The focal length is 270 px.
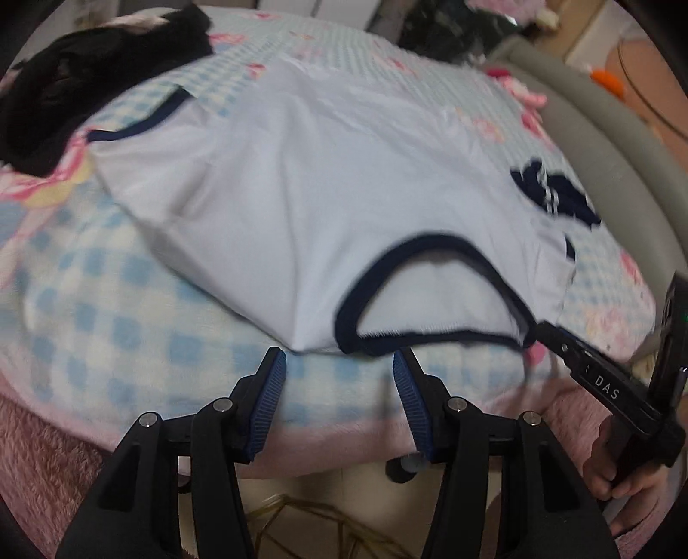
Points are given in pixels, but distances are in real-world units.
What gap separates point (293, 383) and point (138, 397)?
0.246ft

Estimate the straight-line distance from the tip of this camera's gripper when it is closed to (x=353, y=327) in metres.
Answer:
0.017

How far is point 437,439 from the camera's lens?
0.198 ft

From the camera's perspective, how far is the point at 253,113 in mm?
204

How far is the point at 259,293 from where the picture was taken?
0.127m

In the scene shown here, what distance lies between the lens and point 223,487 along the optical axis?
44 millimetres

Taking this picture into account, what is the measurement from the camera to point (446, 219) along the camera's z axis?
209mm

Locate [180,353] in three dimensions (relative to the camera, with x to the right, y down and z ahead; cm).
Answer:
(-7.0, 3.0, 10.1)

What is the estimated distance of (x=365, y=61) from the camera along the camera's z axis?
1.659 feet

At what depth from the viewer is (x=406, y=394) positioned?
3.61 inches

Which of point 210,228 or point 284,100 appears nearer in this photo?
point 210,228

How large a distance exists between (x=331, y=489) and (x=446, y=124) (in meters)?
0.839

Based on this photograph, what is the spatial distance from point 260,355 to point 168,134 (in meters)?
0.185

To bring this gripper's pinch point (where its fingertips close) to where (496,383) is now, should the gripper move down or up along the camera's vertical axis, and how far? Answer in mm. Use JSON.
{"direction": "down", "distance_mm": 40}

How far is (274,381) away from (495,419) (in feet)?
0.264

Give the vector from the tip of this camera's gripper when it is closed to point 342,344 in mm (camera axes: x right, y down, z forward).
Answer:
(3, -5, 0)

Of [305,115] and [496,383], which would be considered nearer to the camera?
[496,383]

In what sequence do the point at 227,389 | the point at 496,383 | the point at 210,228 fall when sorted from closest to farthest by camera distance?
the point at 227,389
the point at 210,228
the point at 496,383

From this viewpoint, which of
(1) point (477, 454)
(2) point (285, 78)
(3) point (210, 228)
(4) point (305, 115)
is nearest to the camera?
(1) point (477, 454)

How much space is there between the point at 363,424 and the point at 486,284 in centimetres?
14.8

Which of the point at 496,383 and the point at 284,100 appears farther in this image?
the point at 284,100

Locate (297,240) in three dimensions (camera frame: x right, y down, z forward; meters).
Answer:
(-0.023, -0.026, 0.151)

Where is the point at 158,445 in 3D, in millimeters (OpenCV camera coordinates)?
(-50, 45, 52)

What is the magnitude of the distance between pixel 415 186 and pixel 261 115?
0.159 m

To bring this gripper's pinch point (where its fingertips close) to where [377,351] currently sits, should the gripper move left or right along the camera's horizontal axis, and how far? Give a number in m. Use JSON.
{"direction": "right", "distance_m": 0.021}

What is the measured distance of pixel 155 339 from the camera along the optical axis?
0.322 ft

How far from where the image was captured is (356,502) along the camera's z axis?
50.6cm
